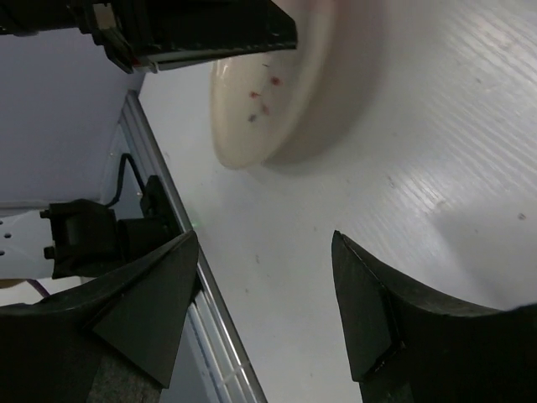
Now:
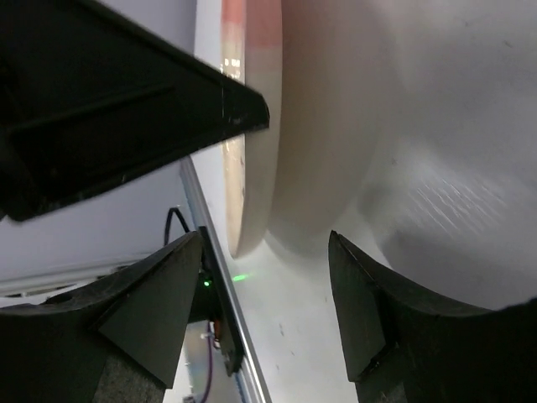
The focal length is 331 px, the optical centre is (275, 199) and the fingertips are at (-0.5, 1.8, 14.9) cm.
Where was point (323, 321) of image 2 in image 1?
[309, 250]
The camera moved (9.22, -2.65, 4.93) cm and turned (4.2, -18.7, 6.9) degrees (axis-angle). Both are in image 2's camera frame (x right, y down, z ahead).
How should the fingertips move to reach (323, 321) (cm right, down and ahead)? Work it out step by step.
In image 1: (309, 250)
Lens distortion: small
With the camera's turn undone = (309, 250) rotated by (-4.2, 18.7, -6.9) degrees = (436, 270)
Parallax in x = 436 − 323 = 113 px
Pixels from centre = 436 − 275 = 161 px
Depth = (focal length × move right − pixels from centre × move ahead) / parallax = (331 × 9.22 − 161 × 4.93) / 113 = (3051.82 − 793.73) / 113 = 2258.09 / 113 = 20.0 cm
Right of the camera = (x − centre x) × depth / focal length = (323 − 275) × 20.0 / 331 = 2.9 cm
Down from the camera = (y − centre y) × depth / focal length = (321 − 199) × 20.0 / 331 = 7.4 cm
Offset = (right, down, depth) − fingertips = (2.9, 7.4, 20.0) − (-0.5, 1.8, 14.9) = (3.4, 5.6, 5.1) cm
Between the fingers? no
